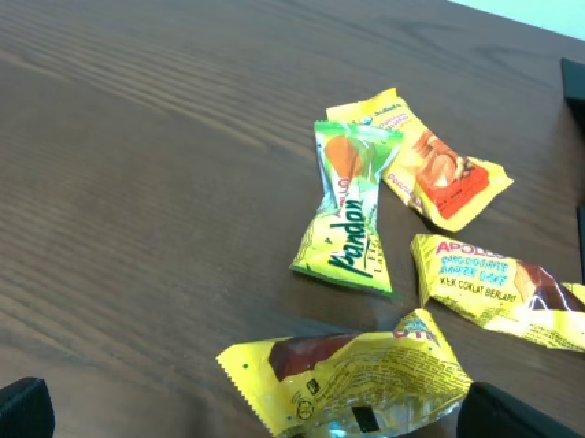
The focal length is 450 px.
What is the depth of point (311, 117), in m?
0.342
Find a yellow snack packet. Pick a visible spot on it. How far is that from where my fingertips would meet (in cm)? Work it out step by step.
Where the fingertips would meet: at (248, 403), depth ≈ 9.5 cm
Yellow snack packet: at (348, 389), depth ≈ 18.1 cm
Forward = object depth − fingertip depth = 18.1 − 9.5 = 8.6 cm
Right of the fingertips ≈ 4.0 cm
Down from the fingertips ≈ 2.5 cm
Distance = √(forward² + right² + down²) = √(8.6² + 4.0² + 2.5²) = 9.8 cm
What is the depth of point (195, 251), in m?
0.252
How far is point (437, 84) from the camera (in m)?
0.395
